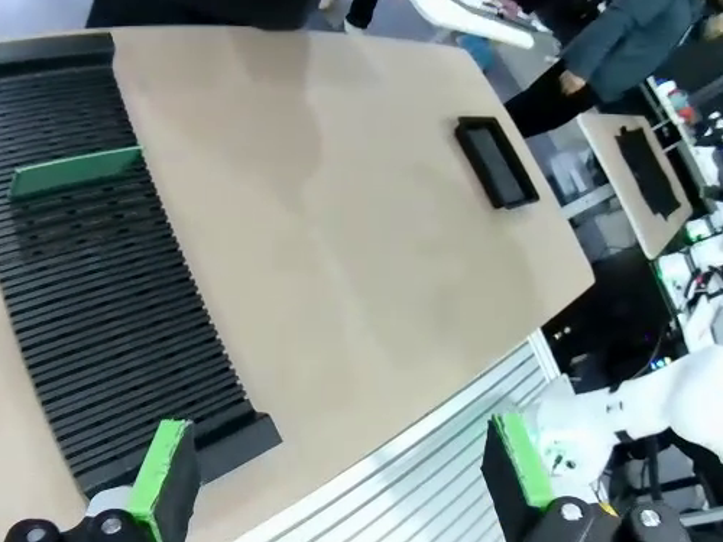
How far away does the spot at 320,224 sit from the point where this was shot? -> About 64.5 cm.
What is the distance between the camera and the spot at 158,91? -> Maybe 57.2 cm.
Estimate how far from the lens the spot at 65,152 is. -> 45.3 cm.
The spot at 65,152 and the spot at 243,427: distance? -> Best guess: 31.8 cm.
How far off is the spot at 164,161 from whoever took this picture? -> 54.2 cm, roughly.
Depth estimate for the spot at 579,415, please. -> The spot at 579,415 sits about 92.9 cm away.
